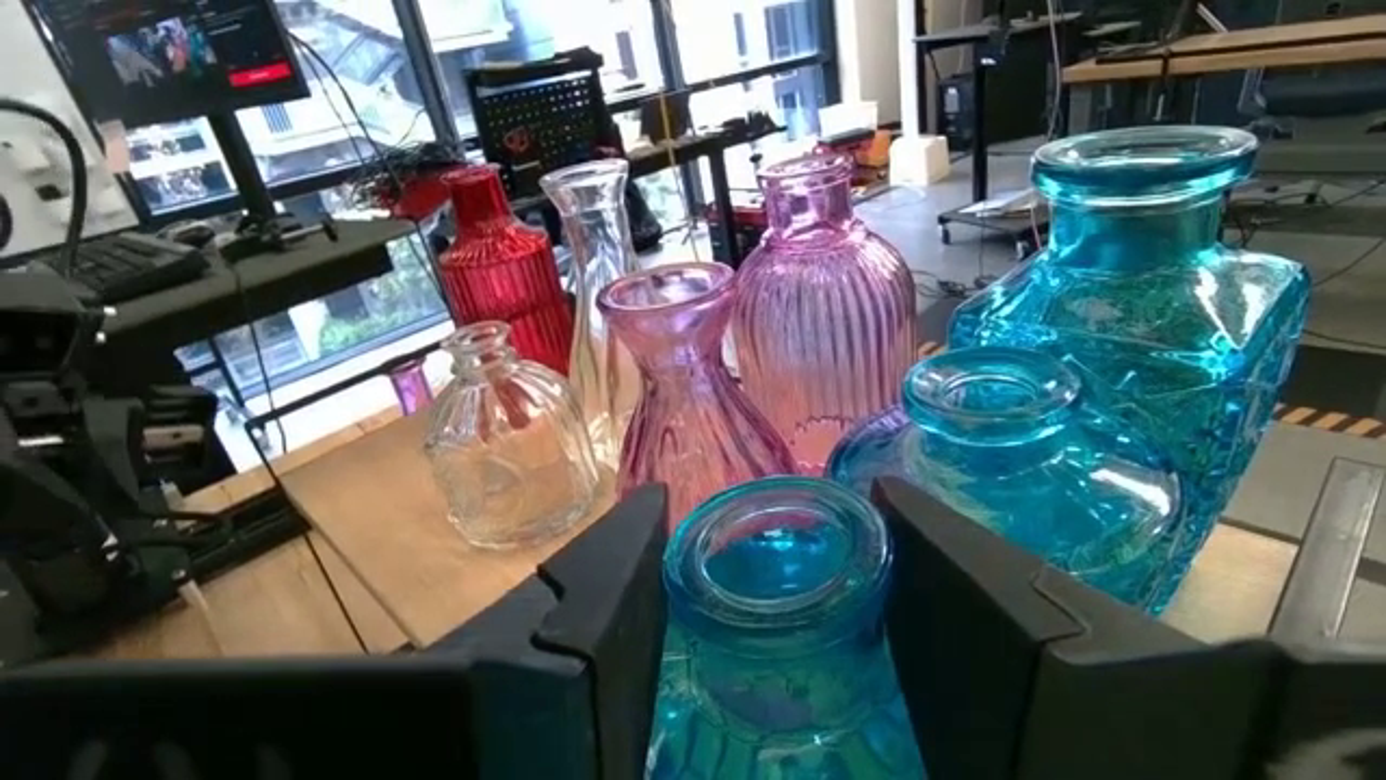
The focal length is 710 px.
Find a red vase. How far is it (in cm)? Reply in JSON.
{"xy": [499, 263], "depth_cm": 35.4}
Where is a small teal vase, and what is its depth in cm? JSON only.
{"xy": [999, 436], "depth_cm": 13.1}
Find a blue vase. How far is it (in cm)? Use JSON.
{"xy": [1166, 313], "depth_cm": 15.7}
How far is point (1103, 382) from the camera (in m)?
0.158
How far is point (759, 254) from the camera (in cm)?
22.6
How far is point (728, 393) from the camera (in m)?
0.196
